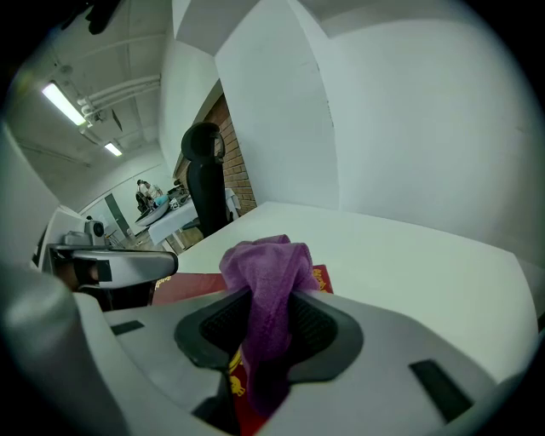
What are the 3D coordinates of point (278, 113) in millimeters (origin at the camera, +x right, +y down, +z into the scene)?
(17, -301, 296)

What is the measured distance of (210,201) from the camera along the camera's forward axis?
484 mm

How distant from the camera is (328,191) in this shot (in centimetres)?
32.1

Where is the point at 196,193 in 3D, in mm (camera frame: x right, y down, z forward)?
(-259, -93, 392)

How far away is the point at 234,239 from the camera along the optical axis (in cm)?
32.8

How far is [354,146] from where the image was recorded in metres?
0.223

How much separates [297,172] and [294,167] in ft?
0.060

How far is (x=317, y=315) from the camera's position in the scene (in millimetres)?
64

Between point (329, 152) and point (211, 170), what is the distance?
17.55 inches

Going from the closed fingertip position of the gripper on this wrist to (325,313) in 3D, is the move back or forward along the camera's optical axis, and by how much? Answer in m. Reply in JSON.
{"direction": "back", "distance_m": 0.048}

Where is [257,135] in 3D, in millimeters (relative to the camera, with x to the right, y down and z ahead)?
(-53, -296, 394)

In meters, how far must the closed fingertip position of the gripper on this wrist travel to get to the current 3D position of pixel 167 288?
0.172

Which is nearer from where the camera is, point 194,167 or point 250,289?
point 250,289

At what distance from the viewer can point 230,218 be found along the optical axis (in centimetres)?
73.1

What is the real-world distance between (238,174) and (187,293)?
967mm

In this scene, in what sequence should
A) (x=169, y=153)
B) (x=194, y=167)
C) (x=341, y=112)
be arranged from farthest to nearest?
(x=169, y=153) > (x=194, y=167) > (x=341, y=112)

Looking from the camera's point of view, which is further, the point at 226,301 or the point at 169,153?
the point at 169,153

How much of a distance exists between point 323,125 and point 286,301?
335mm

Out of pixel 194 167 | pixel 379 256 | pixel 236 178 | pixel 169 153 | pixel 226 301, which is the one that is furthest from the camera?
pixel 169 153

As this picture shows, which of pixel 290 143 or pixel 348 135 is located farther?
pixel 290 143

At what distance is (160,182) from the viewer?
336.9cm

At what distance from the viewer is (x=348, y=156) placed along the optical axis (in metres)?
0.243

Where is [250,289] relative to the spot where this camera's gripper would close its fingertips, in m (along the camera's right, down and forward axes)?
(-0.010, 0.000, -0.016)

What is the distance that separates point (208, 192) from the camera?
0.451m

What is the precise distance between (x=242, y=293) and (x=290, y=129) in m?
0.377

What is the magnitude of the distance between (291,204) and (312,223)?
14.1 cm

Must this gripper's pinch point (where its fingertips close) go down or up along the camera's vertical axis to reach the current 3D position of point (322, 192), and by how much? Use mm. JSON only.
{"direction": "up", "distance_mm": 134}
